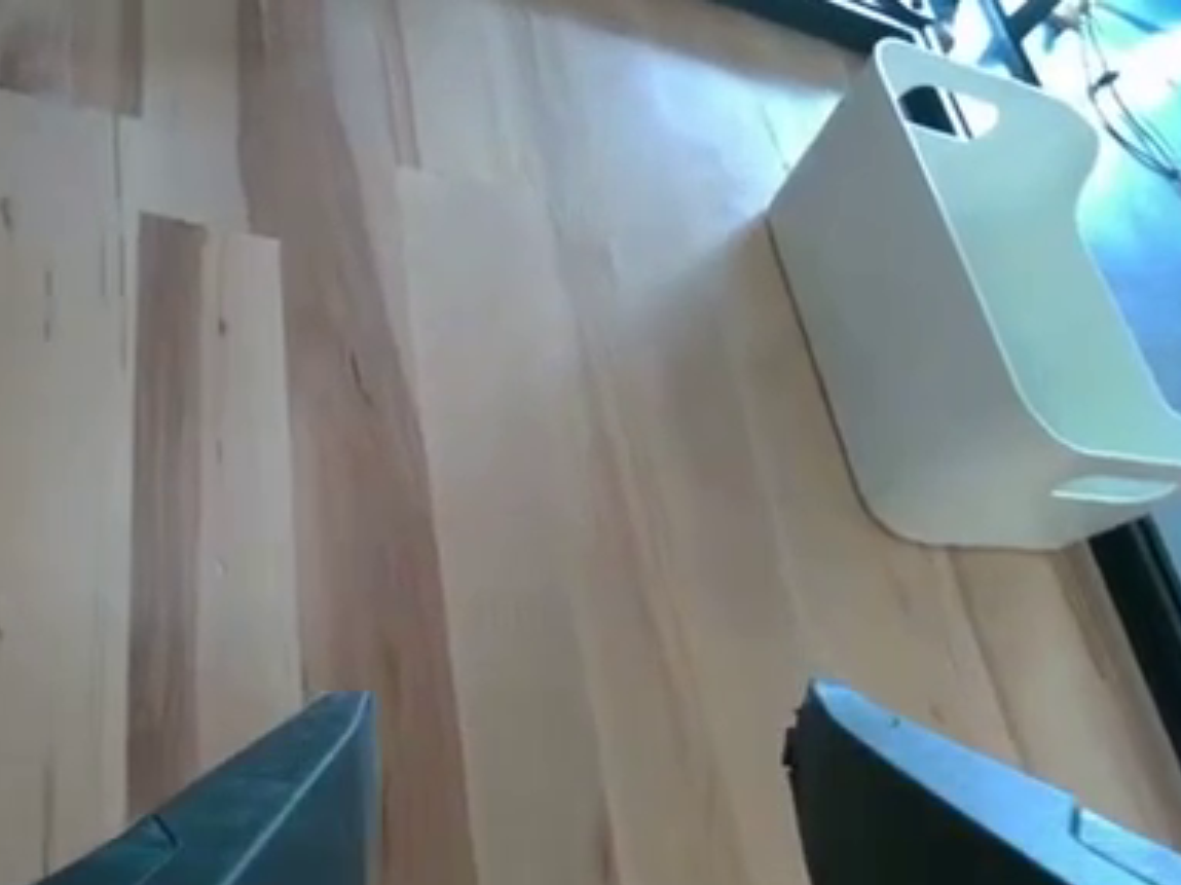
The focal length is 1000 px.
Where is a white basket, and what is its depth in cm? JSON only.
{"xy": [1019, 442], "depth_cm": 33.8}
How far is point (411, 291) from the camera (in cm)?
34.4
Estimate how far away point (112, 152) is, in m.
0.316
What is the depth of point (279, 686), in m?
0.263
